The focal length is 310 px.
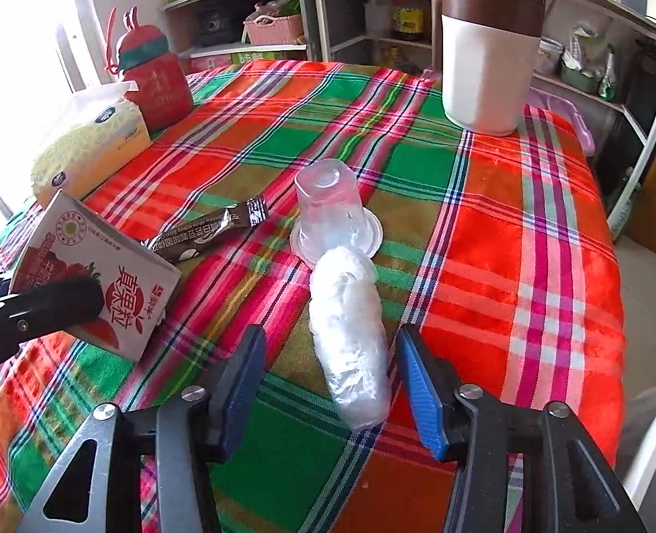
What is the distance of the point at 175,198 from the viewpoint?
0.204 m

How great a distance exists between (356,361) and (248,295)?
0.068 m

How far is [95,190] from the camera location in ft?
0.770

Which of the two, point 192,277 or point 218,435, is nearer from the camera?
point 218,435

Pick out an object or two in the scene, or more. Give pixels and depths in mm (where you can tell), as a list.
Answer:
- upturned clear plastic cup [331, 213]
- crumpled clear plastic wrap [349, 335]
- large white-and-brown mug [490, 54]: 165 mm
- dark snack wrapper [209, 236]: 166 mm

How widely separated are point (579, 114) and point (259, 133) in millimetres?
983

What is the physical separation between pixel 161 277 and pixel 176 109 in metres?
0.257

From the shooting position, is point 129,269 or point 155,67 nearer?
point 129,269

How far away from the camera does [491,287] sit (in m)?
0.135

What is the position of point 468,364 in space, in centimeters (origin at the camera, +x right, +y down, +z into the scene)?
(5.8, 4.1, 11.6)

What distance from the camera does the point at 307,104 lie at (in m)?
0.274

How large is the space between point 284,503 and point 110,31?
16.33 inches

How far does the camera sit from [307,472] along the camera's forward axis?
0.099 m

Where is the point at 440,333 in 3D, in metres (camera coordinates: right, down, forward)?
(0.048, 0.029, 0.125)

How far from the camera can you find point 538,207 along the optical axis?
16.6 cm

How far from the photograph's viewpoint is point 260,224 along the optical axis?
0.177m

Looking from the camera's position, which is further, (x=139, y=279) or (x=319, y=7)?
(x=319, y=7)

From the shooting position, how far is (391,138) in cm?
21.9
